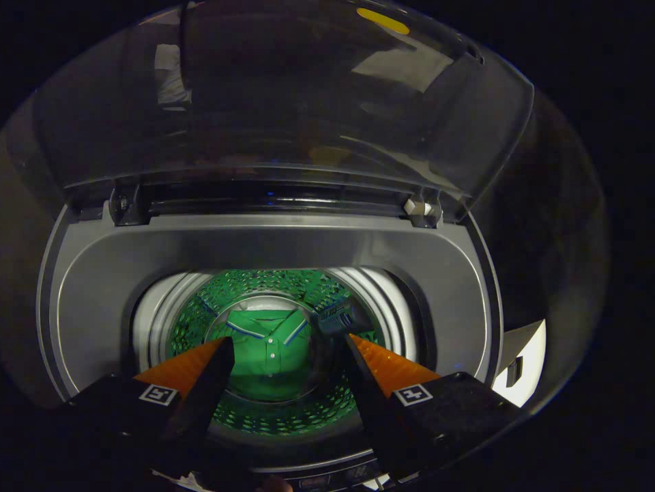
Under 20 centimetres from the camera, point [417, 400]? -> yes
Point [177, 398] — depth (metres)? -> 0.054 metres
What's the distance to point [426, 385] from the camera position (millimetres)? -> 74 millimetres
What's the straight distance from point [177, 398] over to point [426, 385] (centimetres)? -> 10.8 centimetres
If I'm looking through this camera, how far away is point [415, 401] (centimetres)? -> 6.3 centimetres
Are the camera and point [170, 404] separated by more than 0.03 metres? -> yes
